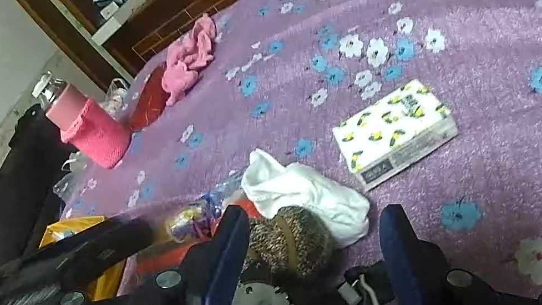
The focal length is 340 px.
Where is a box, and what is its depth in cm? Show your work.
Position in the image: (399, 129)
Edge pixels: (345, 163), (442, 103)
Size in pixels = √((442 - 345)² + (163 - 103)²) = 114 px
Actual size ≈ 6.9 cm
Depth = focal length × actual size / size in pixels = 340 × 6.9 / 114 = 20.6 cm
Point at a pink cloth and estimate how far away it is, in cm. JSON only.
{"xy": [190, 54], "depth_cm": 54.5}
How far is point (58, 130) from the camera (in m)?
1.19
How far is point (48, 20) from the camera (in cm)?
124.4
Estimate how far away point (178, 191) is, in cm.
33.4
